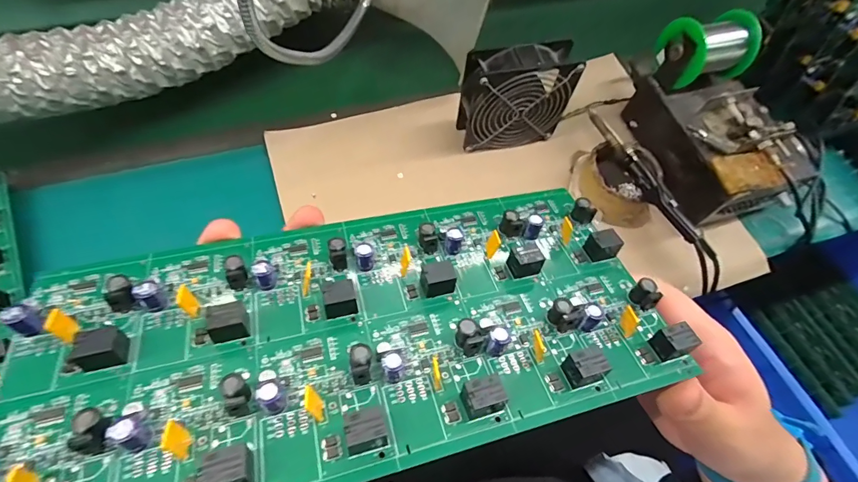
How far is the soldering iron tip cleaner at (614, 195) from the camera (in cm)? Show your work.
Endpoints: (582, 151), (636, 228)
Real span ≈ 10.9 cm
Span in the image = √((636 - 582)² + (228 - 151)²) = 94 px
Focal length ≈ 410 px
Depth = focal length × real span / span in the image = 410 × 10.9 / 94 = 47.5 cm
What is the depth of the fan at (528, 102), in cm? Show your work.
Endpoints: (461, 84), (577, 84)
Real span ≈ 13.4 cm
Span in the image = 577 - 461 = 116 px
Depth = focal length × real span / span in the image = 410 × 13.4 / 116 = 47.4 cm
